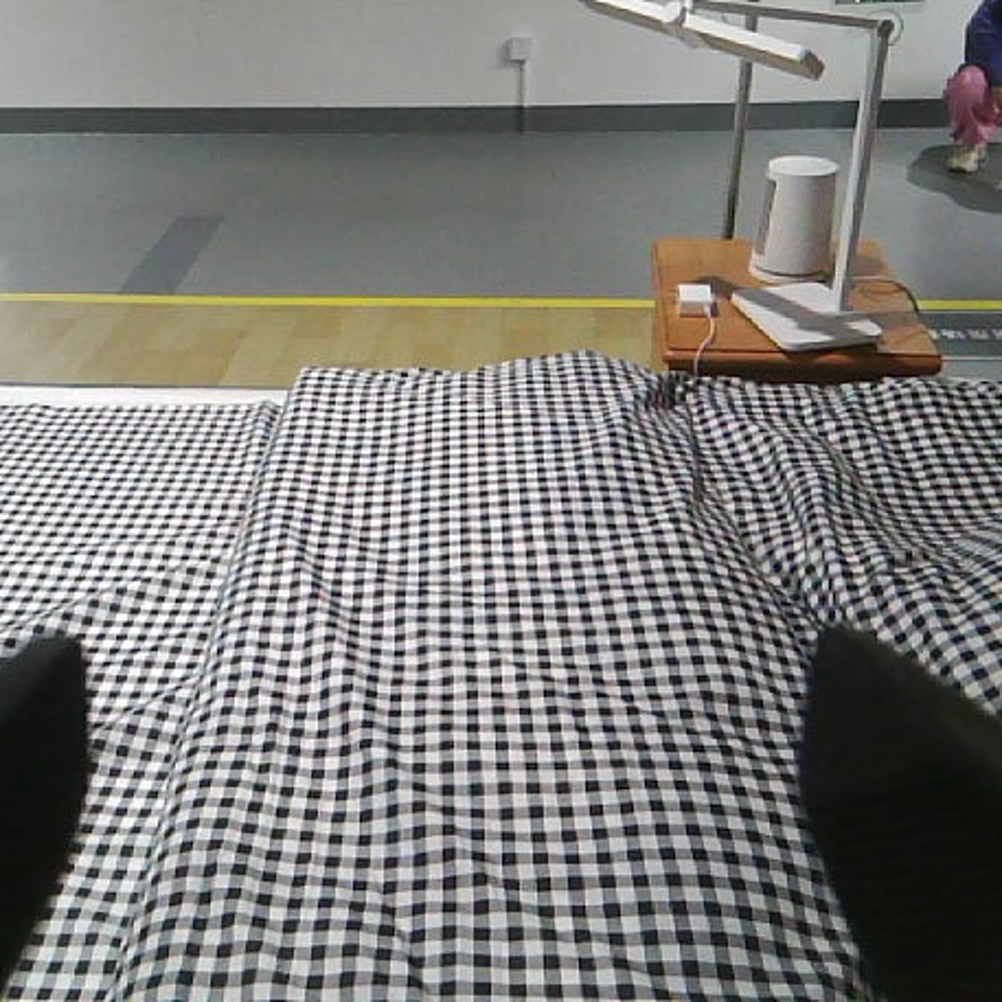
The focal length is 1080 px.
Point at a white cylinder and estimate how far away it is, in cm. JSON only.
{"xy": [803, 218], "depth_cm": 179.0}
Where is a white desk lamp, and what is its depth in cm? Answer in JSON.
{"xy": [733, 36], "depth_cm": 133.6}
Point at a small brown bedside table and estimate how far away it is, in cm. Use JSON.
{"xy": [746, 340], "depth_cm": 165.2}
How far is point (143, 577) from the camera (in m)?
1.18
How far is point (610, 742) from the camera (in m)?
0.83
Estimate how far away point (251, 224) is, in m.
3.83
